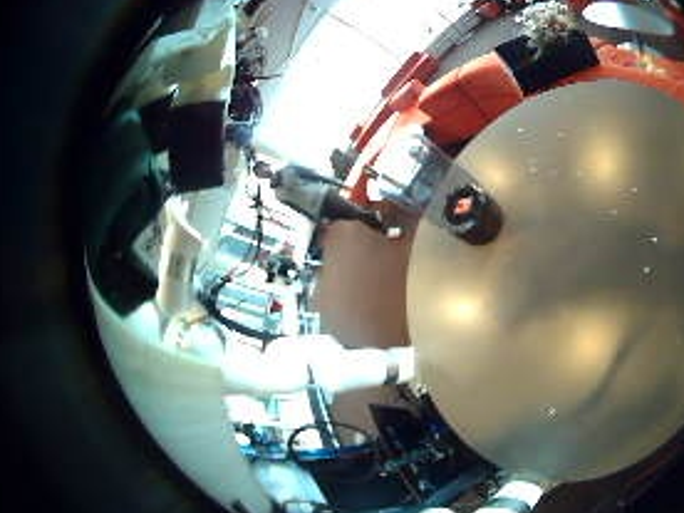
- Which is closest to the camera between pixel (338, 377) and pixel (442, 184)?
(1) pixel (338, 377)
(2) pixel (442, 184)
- 2
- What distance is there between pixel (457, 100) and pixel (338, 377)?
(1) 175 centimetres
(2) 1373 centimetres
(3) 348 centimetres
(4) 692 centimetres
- 1
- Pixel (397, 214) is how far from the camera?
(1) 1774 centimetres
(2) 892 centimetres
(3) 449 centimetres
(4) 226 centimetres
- 4
